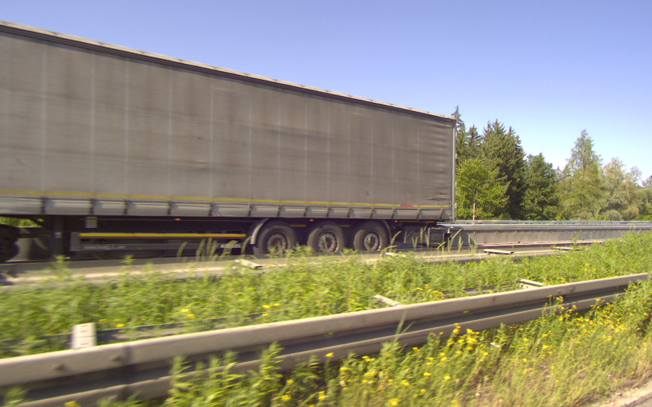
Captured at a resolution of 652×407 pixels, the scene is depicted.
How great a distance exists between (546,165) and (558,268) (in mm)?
75616

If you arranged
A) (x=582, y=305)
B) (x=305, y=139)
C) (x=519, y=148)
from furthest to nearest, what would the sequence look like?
(x=519, y=148)
(x=305, y=139)
(x=582, y=305)

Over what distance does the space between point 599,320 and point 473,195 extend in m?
8.04

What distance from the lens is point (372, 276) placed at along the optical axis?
3325 mm

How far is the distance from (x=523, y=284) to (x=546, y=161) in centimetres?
7571

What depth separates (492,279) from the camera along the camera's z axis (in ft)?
13.5

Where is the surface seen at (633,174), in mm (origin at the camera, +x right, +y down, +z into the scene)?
(60229, -5519, 73240)

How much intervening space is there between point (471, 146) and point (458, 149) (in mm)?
587

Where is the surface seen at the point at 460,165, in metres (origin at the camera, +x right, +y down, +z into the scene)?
(4.03, -1.10, 11.21)

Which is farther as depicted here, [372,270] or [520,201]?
[520,201]

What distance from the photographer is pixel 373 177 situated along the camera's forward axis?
951 centimetres

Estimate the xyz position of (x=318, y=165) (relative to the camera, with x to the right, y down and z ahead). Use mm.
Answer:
(-163, -851, 8740)

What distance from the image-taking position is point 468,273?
3889mm

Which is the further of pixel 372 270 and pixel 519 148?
pixel 519 148

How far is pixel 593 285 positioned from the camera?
4044mm

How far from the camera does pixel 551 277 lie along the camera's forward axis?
437 centimetres

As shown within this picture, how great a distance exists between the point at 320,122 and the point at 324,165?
970 millimetres

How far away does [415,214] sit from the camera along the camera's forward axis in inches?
405

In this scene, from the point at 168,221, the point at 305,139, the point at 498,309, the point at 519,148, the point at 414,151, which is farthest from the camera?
the point at 519,148

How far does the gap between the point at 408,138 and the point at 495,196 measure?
19.2 meters

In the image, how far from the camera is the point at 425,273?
3.68 metres

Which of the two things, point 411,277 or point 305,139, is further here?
point 305,139

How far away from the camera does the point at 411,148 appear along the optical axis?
1027 cm
